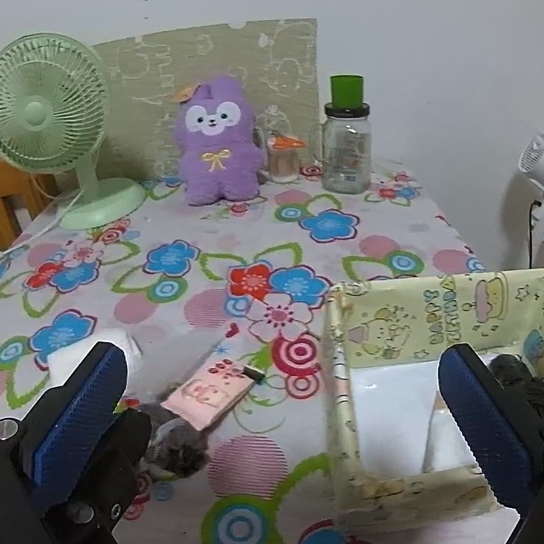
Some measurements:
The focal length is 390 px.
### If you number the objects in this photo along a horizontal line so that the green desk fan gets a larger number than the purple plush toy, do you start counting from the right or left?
right

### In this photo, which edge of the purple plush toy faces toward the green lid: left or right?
right

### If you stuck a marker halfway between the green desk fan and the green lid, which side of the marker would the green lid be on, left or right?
right

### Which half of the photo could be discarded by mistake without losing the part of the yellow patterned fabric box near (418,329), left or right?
left

